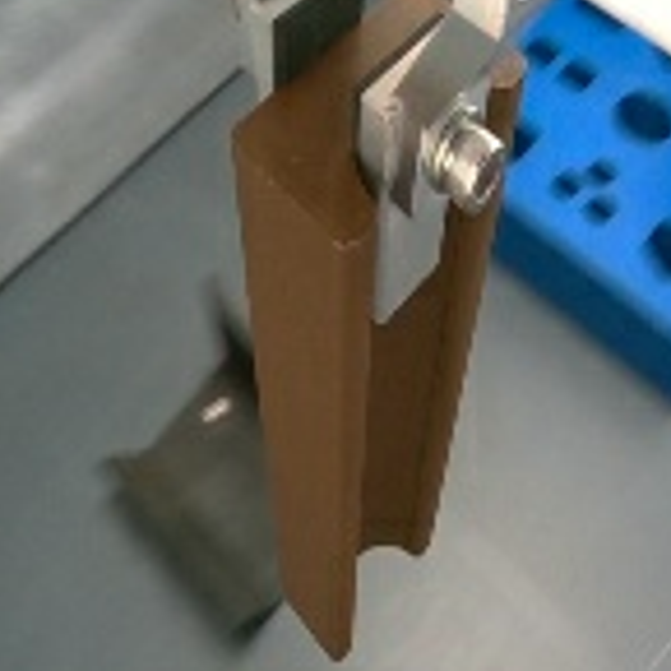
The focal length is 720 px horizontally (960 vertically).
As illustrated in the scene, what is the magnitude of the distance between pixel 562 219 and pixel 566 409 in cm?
9.6

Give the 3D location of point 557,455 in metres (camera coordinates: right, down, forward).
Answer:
(0.144, 0.059, 0.470)

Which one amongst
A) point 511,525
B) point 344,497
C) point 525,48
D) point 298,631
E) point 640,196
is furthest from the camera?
point 525,48

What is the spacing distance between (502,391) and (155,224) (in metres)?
0.284

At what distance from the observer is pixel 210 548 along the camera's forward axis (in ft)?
1.397

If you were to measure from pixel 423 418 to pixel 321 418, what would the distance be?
0.174 feet

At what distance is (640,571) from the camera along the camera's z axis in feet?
1.422

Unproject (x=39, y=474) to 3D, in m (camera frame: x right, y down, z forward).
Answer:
(-0.198, 0.070, 0.473)

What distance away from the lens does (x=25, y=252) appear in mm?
551

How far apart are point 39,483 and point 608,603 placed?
36.3cm

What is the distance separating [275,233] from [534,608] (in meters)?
0.341

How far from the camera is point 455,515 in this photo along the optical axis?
45.2cm

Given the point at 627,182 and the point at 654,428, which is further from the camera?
the point at 627,182

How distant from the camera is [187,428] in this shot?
1.567 feet

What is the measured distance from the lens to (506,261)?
531 millimetres

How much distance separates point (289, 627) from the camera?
1.389ft

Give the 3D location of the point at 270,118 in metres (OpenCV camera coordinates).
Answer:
(-0.012, -0.030, 0.136)

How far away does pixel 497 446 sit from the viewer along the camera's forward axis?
474mm

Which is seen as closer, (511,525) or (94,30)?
(511,525)

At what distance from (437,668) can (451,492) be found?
0.086 meters

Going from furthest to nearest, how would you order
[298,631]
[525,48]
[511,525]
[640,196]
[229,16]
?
[229,16] > [525,48] > [640,196] > [511,525] > [298,631]

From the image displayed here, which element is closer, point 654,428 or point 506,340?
point 654,428

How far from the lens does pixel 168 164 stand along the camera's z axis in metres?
0.600
